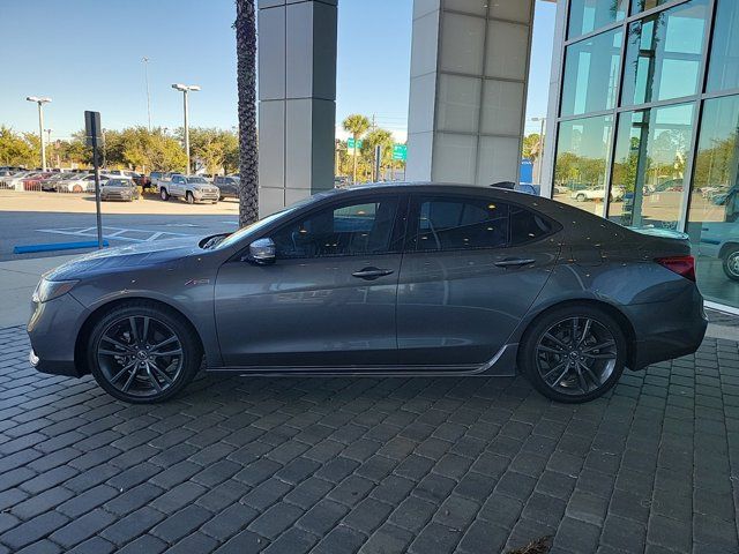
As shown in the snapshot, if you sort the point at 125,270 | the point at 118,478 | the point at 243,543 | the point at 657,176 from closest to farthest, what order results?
1. the point at 243,543
2. the point at 118,478
3. the point at 125,270
4. the point at 657,176

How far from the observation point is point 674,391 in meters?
4.56

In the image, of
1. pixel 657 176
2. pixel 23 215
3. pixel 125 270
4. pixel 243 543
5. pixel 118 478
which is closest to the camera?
pixel 243 543

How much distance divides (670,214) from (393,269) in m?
6.73

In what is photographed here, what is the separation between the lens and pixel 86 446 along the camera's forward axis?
11.5 ft

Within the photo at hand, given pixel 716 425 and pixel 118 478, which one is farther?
pixel 716 425

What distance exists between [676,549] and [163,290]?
10.9 feet

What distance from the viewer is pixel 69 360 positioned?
3941 millimetres

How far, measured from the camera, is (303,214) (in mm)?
4016

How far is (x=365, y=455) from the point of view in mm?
3441

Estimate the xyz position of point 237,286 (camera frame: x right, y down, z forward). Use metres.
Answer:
(-0.91, 0.07, 3.89)

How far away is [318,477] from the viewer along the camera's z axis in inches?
125

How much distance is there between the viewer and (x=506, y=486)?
3115mm

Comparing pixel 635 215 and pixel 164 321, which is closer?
pixel 164 321

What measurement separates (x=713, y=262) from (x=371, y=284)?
686 cm

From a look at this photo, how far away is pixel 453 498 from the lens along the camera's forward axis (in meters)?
2.99

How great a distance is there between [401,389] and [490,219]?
4.96 feet

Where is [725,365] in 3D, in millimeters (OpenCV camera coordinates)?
(3310, 821, 5234)

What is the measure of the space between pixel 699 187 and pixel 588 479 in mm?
6658

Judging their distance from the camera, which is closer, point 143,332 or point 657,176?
point 143,332

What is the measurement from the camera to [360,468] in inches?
129

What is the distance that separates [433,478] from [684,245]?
268 cm

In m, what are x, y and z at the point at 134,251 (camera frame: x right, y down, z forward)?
(-1.77, -0.20, 4.25)
